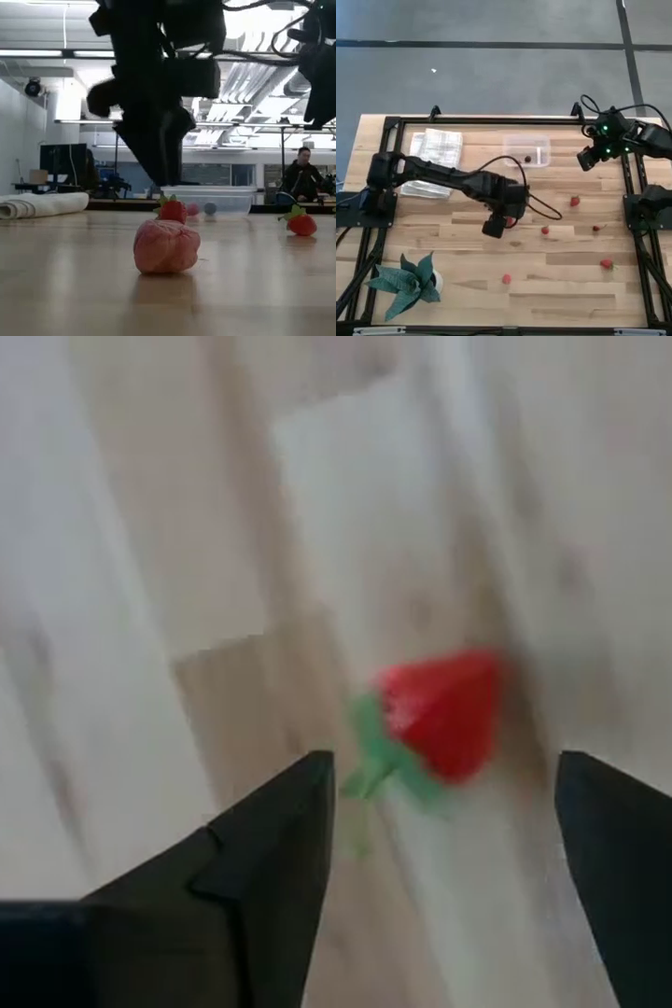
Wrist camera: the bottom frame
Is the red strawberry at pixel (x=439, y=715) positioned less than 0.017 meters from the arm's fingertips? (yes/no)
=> No.
